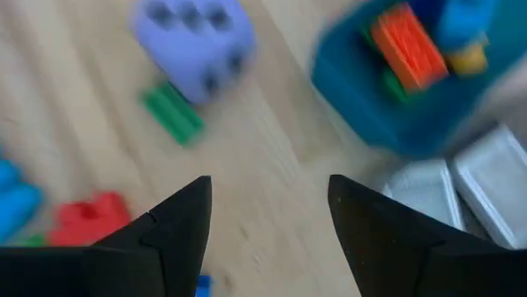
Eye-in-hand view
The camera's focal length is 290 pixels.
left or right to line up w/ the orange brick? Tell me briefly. From what I can see, right.
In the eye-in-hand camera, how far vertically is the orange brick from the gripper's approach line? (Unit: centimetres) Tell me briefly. Approximately 3.4 centimeters up.
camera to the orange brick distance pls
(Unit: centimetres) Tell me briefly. It's roughly 25.9 centimeters from the lens.
